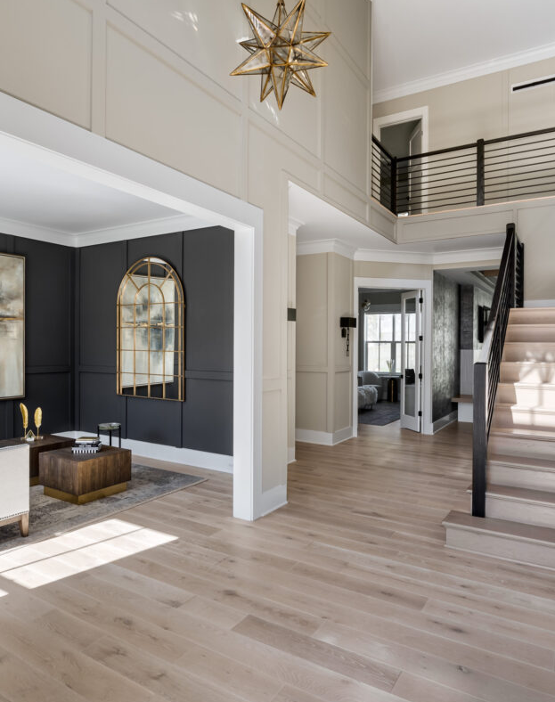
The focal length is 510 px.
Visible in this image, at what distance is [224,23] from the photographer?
352 centimetres

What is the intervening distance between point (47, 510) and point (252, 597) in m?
2.30

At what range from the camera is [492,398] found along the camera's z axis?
14.0 ft

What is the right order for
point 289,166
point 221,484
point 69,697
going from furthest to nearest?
point 221,484 → point 289,166 → point 69,697

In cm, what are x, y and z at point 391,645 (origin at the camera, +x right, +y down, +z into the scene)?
(54, 138, 254)

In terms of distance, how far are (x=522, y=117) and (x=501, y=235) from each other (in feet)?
7.01

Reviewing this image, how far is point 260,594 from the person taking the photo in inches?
118

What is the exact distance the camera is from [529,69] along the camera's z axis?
7328 mm

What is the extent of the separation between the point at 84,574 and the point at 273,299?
240 cm

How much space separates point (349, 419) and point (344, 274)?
6.98ft

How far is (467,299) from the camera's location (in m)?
10.0

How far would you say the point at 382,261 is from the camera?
7.87m

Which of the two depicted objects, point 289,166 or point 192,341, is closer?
point 289,166

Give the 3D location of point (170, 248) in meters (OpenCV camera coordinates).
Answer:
(-1.32, -1.28, 6.19)

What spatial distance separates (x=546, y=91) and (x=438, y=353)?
13.7ft

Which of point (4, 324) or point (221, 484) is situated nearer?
point (221, 484)

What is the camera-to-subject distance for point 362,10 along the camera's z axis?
5884 millimetres

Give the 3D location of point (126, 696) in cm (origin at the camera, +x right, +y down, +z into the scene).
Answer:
(-61, 138, 217)

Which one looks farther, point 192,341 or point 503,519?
point 192,341

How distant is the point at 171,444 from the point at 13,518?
8.69ft

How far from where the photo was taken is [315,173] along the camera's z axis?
16.0ft

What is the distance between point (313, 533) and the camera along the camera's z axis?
3915 millimetres

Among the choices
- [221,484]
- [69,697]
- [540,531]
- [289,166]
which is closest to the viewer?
[69,697]
